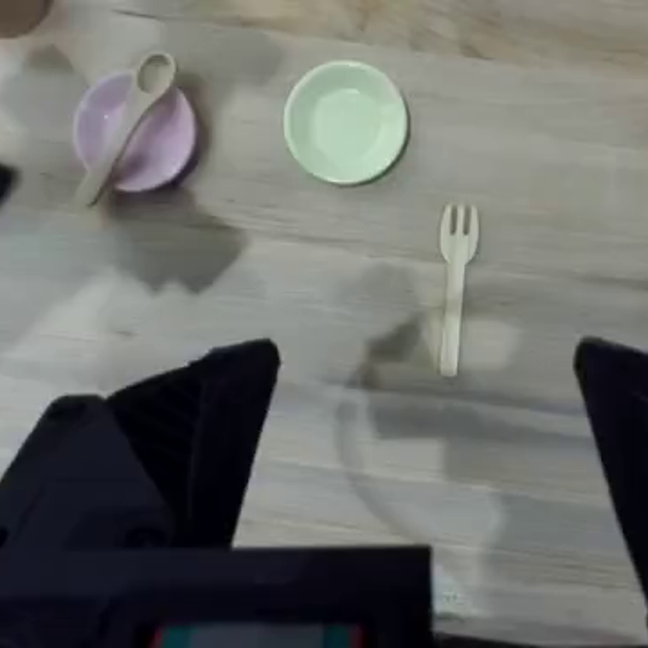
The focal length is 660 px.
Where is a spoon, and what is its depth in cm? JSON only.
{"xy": [155, 72], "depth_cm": 42.4}
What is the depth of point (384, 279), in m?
0.434
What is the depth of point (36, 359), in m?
0.436
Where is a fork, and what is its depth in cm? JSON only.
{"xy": [459, 216], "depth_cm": 43.0}
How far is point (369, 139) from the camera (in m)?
0.428
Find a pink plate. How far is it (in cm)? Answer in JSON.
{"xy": [159, 150], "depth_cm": 42.9}
